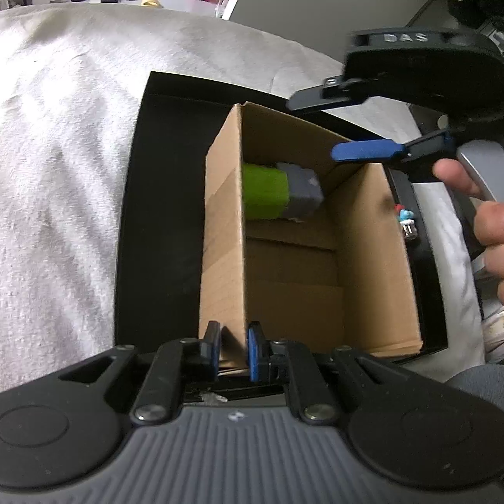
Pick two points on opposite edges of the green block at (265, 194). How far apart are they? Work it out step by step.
Actual size: about 4.8 cm
Opposite edges: (265, 167), (266, 219)
Apparent size = sqrt((266 - 265)^2 + (219 - 167)^2) = 52 px
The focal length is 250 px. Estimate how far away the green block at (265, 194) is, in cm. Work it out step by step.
Distance = focal length * actual size / apparent size = 250 * 4.8 / 52 = 23.1 cm
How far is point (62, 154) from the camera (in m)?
0.22
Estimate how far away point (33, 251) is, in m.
0.18
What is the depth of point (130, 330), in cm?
19.4
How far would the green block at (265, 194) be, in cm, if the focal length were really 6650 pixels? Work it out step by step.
Distance = focal length * actual size / apparent size = 6650 * 4.8 / 52 = 613.8 cm
